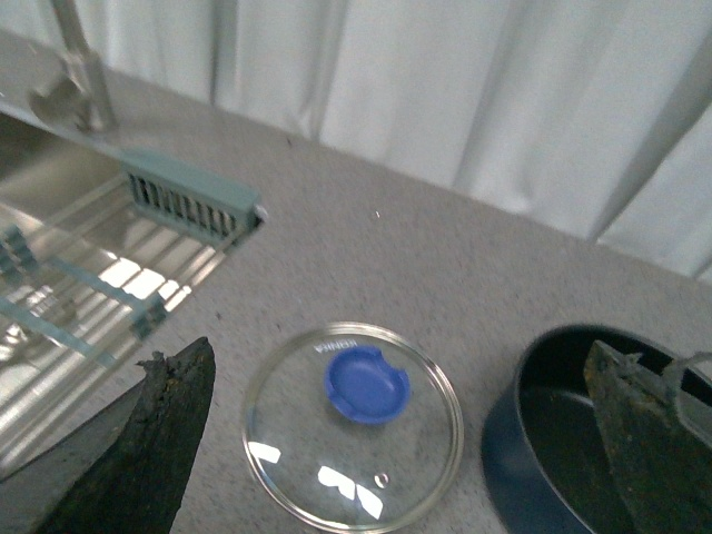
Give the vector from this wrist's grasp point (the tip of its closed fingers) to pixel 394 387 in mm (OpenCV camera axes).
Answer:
(17, 60, 206)

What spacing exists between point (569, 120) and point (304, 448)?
1.426 feet

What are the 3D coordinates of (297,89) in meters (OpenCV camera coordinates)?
(-0.079, -0.251, 0.601)

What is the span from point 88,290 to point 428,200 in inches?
15.73

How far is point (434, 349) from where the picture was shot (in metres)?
0.397

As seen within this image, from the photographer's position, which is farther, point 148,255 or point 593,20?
point 148,255

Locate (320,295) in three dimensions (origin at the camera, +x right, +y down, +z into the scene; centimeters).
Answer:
(-3.3, 2.0, 42.2)

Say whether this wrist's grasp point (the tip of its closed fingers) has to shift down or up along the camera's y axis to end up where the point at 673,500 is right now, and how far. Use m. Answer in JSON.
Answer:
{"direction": "down", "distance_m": 0.020}

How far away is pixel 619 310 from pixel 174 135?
1.900 ft

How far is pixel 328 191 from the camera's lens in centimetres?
54.2

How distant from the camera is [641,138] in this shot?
18.34 inches

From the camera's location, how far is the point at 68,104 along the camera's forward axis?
0.556m

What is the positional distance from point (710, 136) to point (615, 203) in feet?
0.368

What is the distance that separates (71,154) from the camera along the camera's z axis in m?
0.570

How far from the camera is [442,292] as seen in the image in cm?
45.1

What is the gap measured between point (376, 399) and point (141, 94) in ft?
1.933

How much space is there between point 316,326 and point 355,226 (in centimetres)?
15.1

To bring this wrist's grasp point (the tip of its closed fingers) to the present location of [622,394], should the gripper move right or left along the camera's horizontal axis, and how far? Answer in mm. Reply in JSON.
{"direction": "right", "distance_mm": 42}

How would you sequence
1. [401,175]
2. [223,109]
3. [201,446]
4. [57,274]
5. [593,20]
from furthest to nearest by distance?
[223,109]
[401,175]
[57,274]
[593,20]
[201,446]

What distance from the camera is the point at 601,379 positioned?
0.308 feet

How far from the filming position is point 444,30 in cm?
47.3

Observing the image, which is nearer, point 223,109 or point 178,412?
point 178,412

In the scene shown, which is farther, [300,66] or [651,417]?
[300,66]

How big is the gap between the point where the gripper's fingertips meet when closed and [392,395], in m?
0.213

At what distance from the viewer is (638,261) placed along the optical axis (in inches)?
21.21

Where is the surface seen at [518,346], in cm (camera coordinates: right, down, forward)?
(15.3, 6.8, 41.5)

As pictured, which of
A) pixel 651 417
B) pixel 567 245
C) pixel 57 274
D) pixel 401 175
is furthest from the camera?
pixel 401 175
